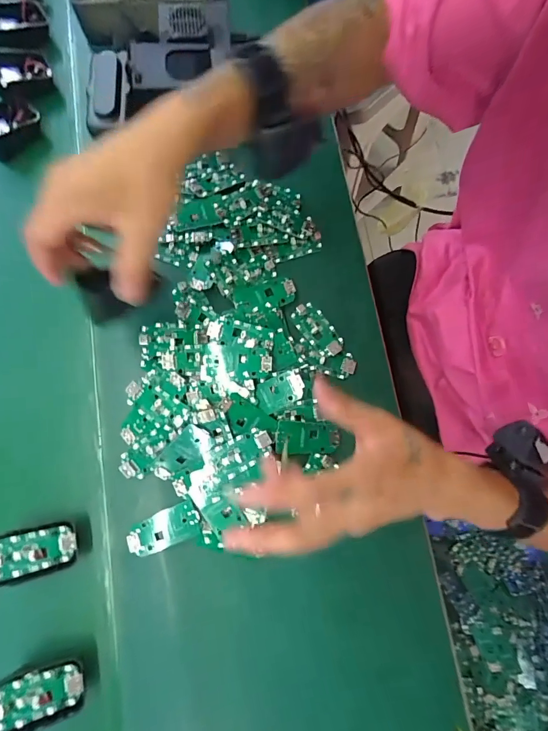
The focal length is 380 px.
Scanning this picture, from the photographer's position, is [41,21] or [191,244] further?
[41,21]

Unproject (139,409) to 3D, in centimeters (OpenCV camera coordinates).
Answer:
(-12.9, 4.2, 36.2)

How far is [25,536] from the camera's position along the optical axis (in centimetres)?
33.3

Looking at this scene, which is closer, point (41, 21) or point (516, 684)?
point (41, 21)

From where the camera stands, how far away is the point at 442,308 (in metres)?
0.458

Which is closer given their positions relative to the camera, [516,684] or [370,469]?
[370,469]

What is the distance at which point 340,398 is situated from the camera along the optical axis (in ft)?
0.890

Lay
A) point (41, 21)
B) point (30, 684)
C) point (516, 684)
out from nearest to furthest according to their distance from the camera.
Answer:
point (30, 684)
point (41, 21)
point (516, 684)

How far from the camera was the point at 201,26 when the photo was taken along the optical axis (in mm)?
406

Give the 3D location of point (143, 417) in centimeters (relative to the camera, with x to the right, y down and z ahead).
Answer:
(-12.4, 5.0, 36.0)

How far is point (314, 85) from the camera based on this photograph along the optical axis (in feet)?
1.013

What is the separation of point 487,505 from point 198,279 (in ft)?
1.096

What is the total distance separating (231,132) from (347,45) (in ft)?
0.405

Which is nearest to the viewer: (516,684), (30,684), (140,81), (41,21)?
(30,684)

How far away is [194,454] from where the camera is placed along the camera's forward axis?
0.352 metres

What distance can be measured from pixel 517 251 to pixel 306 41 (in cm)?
26.4

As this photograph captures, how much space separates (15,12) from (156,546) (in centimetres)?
62.4

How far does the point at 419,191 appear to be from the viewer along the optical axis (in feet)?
4.089

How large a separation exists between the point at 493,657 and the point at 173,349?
0.697 meters

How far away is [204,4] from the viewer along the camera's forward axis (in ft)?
1.368

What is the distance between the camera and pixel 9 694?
0.305 meters

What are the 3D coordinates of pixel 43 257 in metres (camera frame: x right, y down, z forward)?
(-0.164, -0.077, 0.269)

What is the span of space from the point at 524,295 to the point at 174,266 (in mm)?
356
